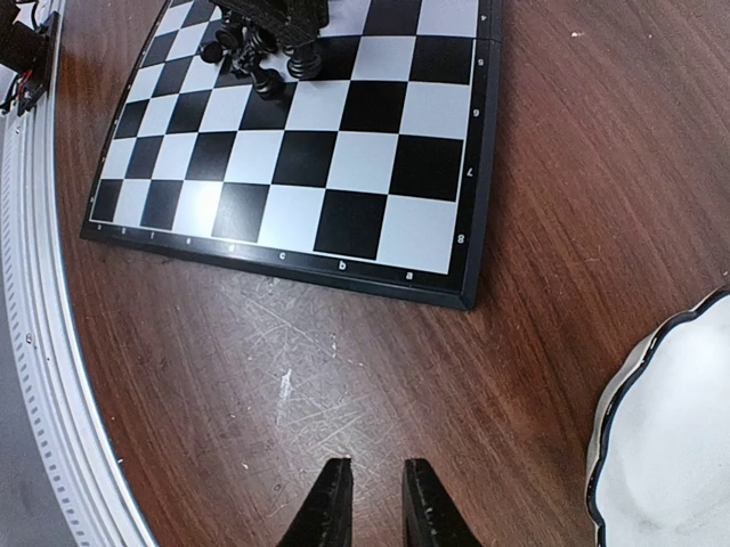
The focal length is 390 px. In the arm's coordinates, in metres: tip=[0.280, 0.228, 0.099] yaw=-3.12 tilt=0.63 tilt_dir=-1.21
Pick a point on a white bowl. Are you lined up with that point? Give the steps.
White bowl: at (657, 489)
Going straight down, the gripper lands at: (419, 413)
Offset right in the image ~ 0.123 m
Offset up in the image ~ -0.047 m
Image right, in the arm's axes = (cos(yaw), sin(yaw)) = (cos(-3.12), sin(-3.12)) = (-1.000, -0.022)
Image up, in the arm's axes = (-sin(yaw), cos(yaw)) = (0.022, -1.000)
Move = offset right * image right + offset up * image up = 0.123 * (-1.000, -0.022) + (-0.047) * (0.022, -1.000) = (-0.124, 0.044) m
Target = tip + move = (0.280, 0.228) + (-0.124, 0.044) = (0.156, 0.272) m
Distance to move = sqrt((-0.124)**2 + 0.044**2) = 0.132 m
Lined up (within 0.02 m)? 0.132 >= 0.02, so no
